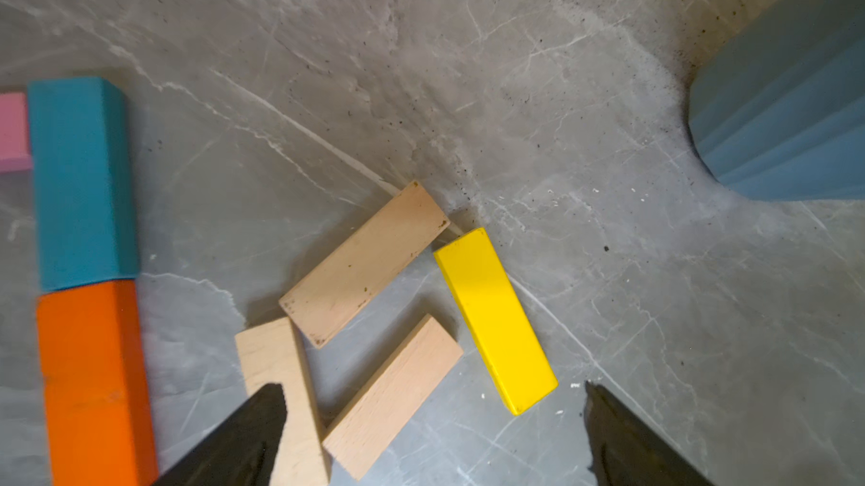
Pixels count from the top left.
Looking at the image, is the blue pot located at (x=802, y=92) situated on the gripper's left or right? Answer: I'm going with right.
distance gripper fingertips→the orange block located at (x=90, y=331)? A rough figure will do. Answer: It measures 15 centimeters.
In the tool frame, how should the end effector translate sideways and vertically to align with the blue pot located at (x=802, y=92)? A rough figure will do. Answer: Move the gripper 19 centimeters right and 7 centimeters up.
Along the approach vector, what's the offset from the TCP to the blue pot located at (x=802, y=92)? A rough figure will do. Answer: 11 centimeters or so.
